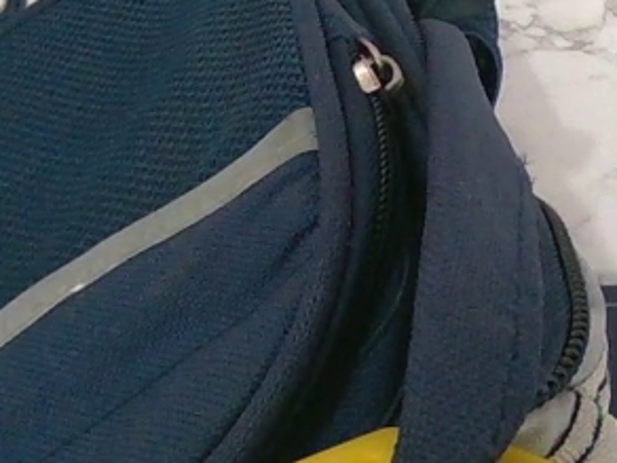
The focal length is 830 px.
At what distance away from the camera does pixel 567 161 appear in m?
0.379

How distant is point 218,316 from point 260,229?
14 millimetres

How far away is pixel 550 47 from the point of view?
0.398 m

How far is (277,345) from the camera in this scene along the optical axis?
11.9 cm

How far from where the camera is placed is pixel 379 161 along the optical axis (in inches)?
4.84

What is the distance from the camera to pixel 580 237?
0.369m

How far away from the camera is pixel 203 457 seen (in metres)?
0.118

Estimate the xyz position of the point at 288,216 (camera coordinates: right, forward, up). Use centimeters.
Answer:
(-0.3, 12.4, 0.2)

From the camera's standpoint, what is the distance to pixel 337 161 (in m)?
0.121

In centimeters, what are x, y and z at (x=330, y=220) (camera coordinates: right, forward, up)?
(0.3, 12.0, 0.2)

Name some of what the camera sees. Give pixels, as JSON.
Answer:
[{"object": "backpack", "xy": [26, 265]}]

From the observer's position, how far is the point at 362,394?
0.125 m
